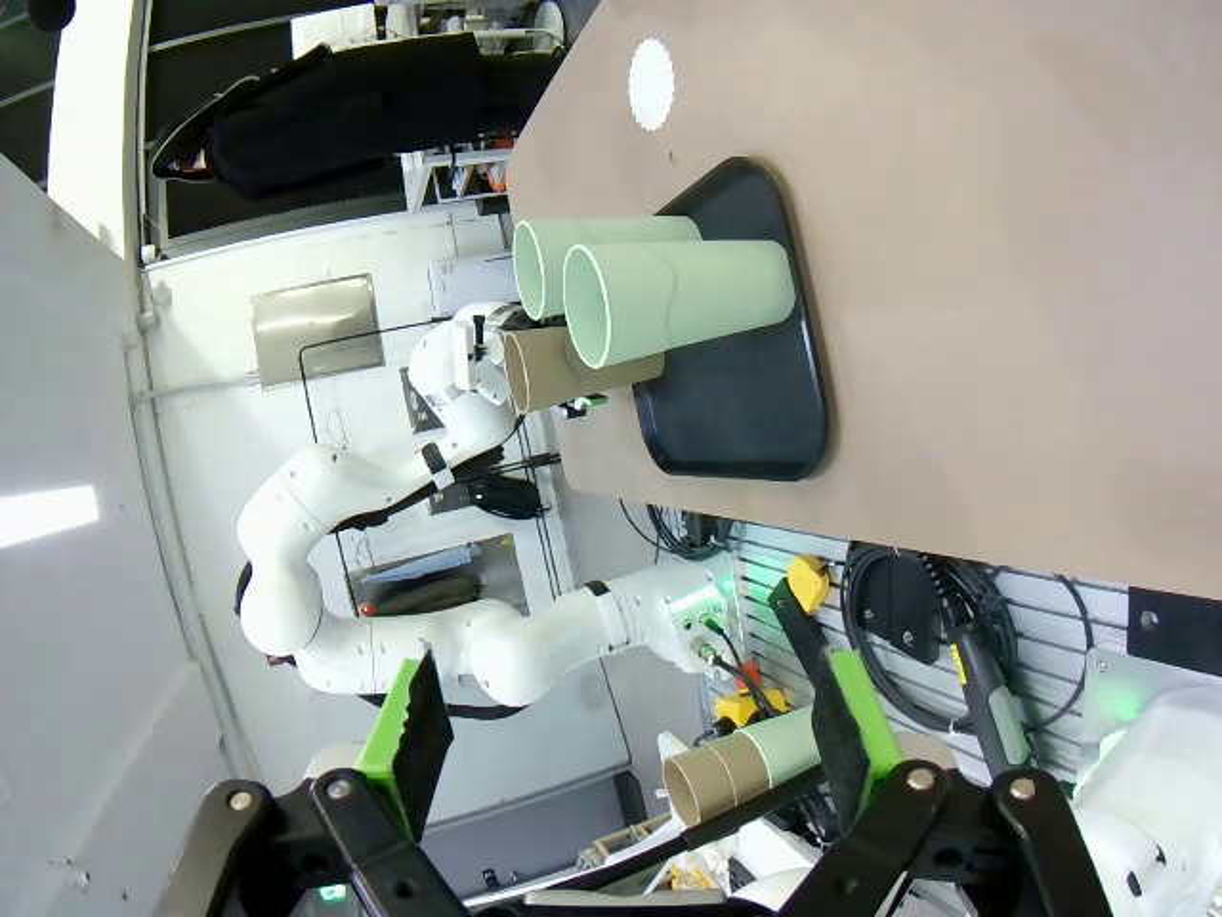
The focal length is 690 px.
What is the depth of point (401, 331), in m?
4.177
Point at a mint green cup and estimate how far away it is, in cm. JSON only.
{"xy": [638, 297], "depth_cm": 43.8}
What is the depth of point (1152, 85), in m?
0.203
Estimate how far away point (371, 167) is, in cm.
247.4
